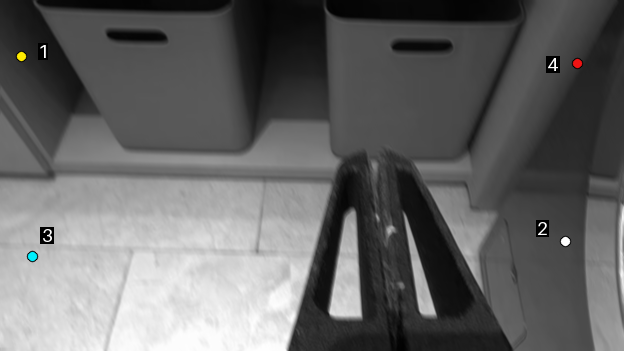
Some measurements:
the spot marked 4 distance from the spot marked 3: 822 mm
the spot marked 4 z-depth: 529 mm
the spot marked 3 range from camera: 794 mm
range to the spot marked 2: 462 mm
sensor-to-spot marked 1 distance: 756 mm
